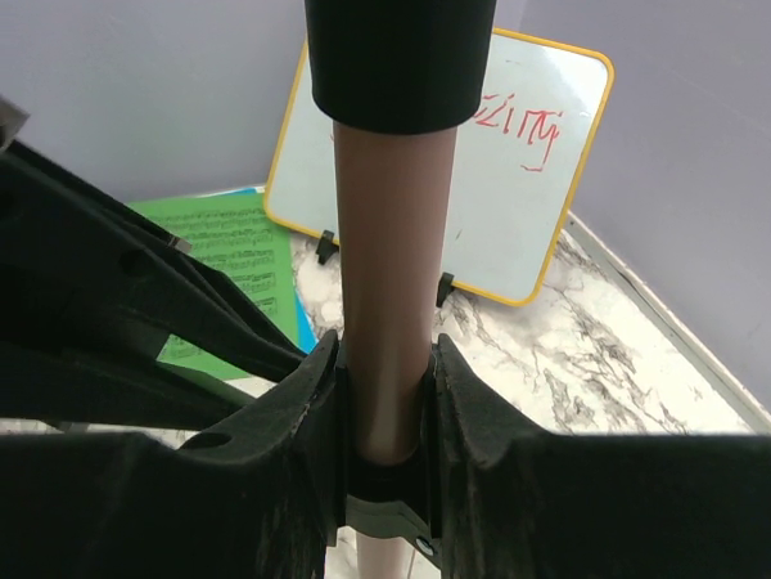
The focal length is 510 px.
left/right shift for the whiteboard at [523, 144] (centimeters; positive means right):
12
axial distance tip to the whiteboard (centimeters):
37
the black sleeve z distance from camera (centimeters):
7
